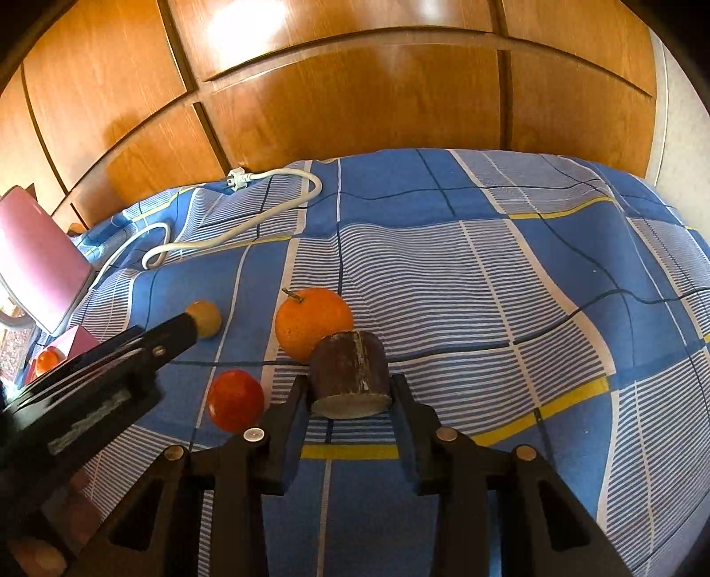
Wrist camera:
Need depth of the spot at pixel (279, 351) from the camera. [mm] ~150 millimetres
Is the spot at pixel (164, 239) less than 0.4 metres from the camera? yes
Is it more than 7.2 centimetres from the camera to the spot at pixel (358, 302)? yes
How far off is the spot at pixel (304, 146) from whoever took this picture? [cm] ~30.4 centimetres
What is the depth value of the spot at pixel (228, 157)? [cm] ~31.0 centimetres
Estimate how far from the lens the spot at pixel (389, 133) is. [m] ~0.289 metres
